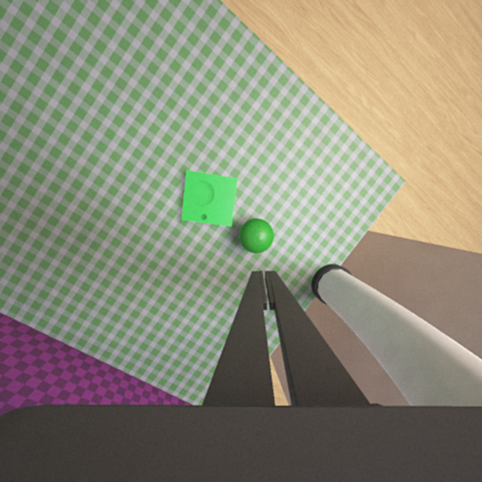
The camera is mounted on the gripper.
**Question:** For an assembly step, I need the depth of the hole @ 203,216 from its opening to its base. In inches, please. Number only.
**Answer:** 0.4

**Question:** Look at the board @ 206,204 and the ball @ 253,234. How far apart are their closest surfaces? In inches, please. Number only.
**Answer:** 0.8

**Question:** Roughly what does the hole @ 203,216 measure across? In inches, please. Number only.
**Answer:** 0.5

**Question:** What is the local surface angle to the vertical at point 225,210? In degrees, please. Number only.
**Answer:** 90

